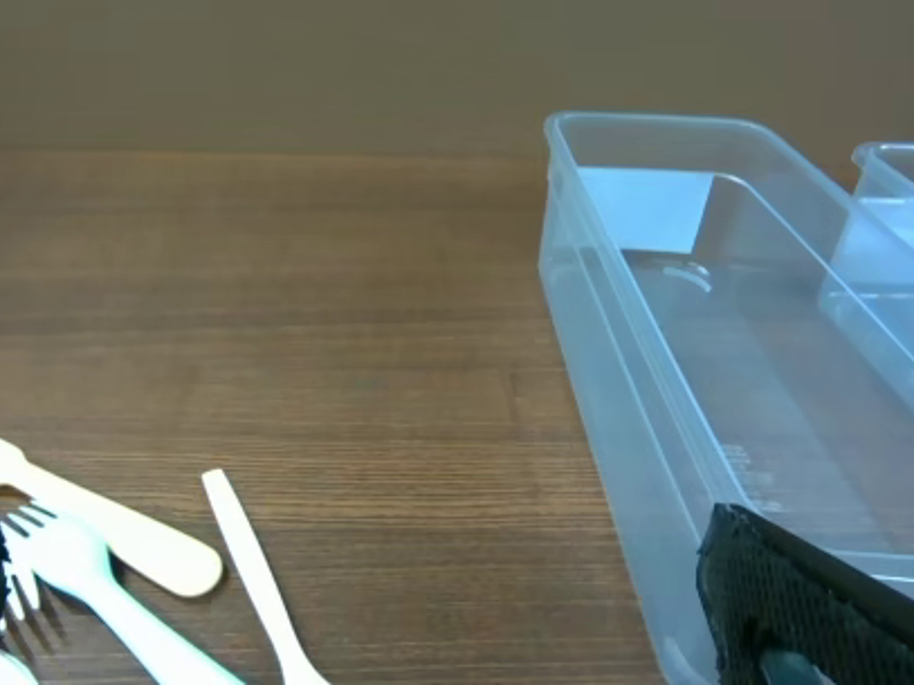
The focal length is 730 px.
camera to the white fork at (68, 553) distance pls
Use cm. 26.7 cm.
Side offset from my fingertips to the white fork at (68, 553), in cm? 10.5 cm left.
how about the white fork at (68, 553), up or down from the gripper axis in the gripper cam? Down.
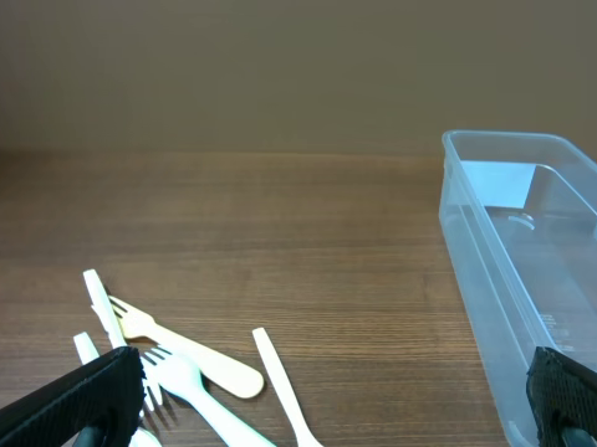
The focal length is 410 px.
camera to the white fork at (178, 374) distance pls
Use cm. 26.7 cm.
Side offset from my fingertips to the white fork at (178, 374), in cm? 10.5 cm left.
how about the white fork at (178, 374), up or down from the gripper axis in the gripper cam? Down.
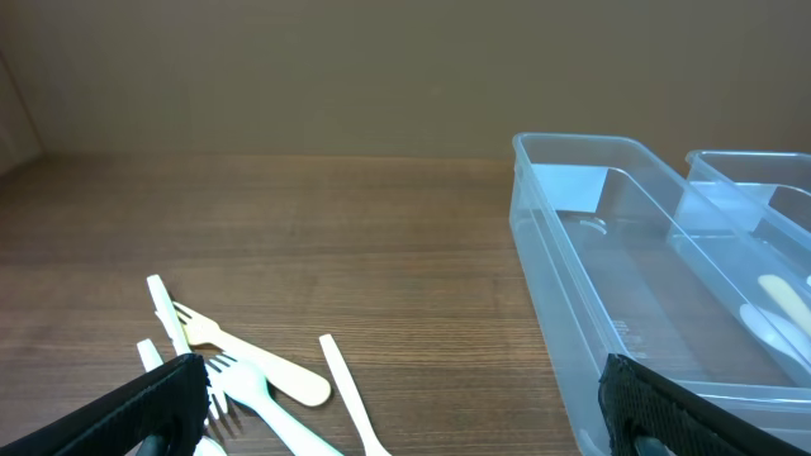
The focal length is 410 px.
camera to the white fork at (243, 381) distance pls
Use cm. 26.7 cm.
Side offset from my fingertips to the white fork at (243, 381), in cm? 10.5 cm left.
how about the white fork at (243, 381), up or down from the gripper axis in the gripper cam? Down.
